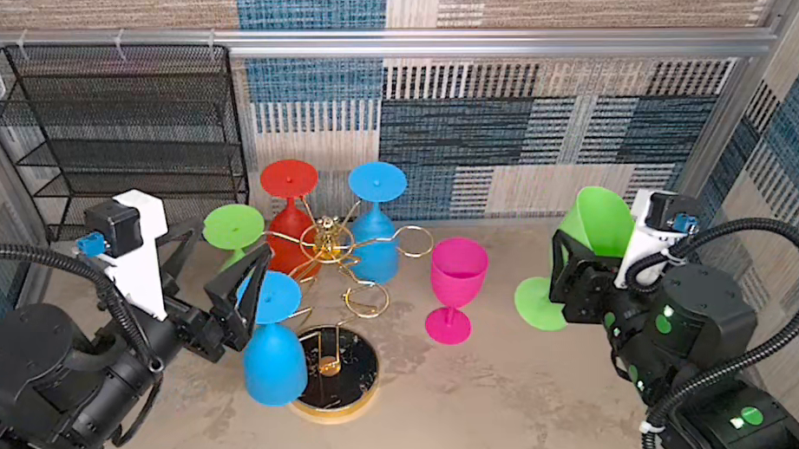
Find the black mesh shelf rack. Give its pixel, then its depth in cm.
(75, 126), 109.0 cm
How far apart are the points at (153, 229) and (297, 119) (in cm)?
67.2
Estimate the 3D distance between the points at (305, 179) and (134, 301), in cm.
41.1
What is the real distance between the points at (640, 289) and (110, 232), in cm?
46.2
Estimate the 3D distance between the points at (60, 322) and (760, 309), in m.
1.037
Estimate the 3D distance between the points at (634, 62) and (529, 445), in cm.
61.2
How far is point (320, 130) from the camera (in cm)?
111.2
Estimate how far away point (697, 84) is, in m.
1.053
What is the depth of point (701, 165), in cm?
114.8
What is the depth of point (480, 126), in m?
1.114
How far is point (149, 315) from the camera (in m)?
0.498
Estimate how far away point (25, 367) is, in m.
0.404
